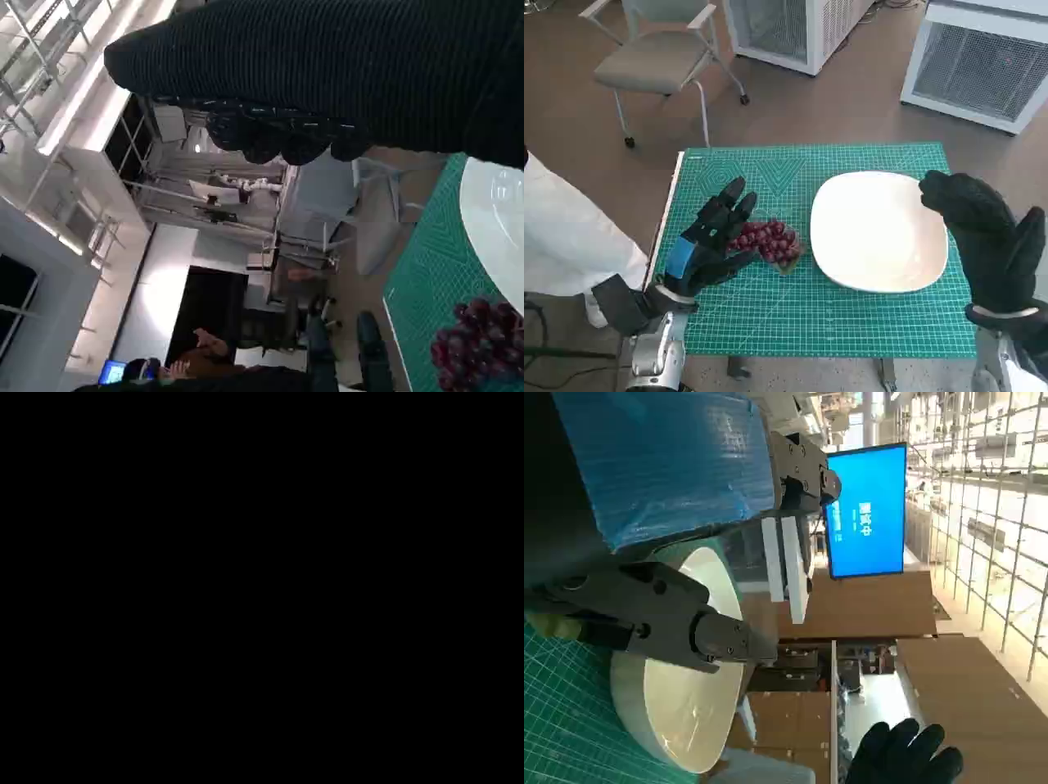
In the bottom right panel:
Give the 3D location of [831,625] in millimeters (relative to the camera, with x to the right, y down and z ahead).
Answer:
(557, 421, 3851)

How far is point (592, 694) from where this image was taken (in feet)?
0.852

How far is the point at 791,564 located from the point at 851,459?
51.3 centimetres

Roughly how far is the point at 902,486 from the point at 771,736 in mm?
2033

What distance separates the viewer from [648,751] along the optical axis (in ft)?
0.945

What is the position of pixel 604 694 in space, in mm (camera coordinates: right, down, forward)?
(-155, 89, 273)

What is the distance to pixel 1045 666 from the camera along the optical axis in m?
3.286

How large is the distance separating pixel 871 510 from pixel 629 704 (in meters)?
1.384

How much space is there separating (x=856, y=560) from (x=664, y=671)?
1329 mm

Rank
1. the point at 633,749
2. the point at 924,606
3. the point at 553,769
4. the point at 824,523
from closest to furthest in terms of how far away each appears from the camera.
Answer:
the point at 553,769 < the point at 633,749 < the point at 824,523 < the point at 924,606

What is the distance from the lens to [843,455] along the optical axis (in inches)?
53.51

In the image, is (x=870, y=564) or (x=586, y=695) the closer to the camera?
(x=586, y=695)

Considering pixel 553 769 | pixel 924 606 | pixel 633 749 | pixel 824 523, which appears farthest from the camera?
pixel 924 606

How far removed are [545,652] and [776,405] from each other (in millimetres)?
3325

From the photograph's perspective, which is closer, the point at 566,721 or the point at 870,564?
the point at 566,721

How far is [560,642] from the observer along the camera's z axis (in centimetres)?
23.2

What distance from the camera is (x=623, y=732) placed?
29.6 cm

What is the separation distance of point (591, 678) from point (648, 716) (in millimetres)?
57

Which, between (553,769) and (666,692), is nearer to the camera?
(553,769)

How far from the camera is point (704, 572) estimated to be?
0.422m

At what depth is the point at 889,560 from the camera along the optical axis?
155.3cm

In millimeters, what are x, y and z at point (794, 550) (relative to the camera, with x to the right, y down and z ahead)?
(42, -171, 1403)

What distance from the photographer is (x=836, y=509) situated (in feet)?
4.859
